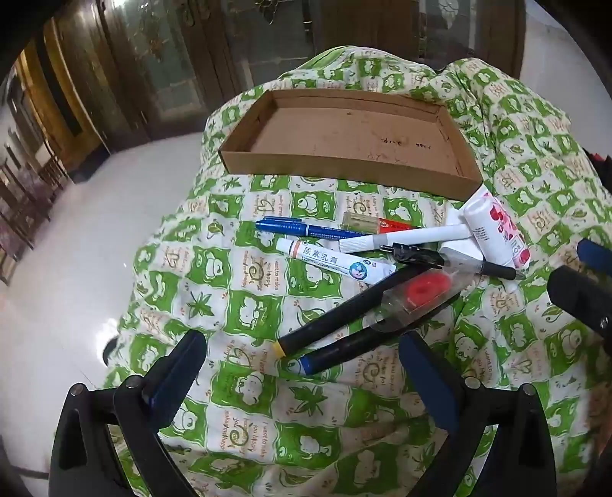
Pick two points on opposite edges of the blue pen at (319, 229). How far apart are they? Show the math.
True size ≈ 11.7 cm
Opposite edges: (255, 222), (362, 234)
Size in pixels = √((362 − 255)² + (234 − 222)²) = 108 px
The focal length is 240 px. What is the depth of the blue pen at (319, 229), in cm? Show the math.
Distance = focal length × true size ÷ size in pixels = 240 × 11.7 ÷ 108 = 26.0 cm
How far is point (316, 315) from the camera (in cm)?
20.7
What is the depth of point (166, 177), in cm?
115.2
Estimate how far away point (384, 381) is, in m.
0.169
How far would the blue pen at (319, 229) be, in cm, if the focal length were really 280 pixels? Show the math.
Distance = focal length × true size ÷ size in pixels = 280 × 11.7 ÷ 108 = 30.3 cm
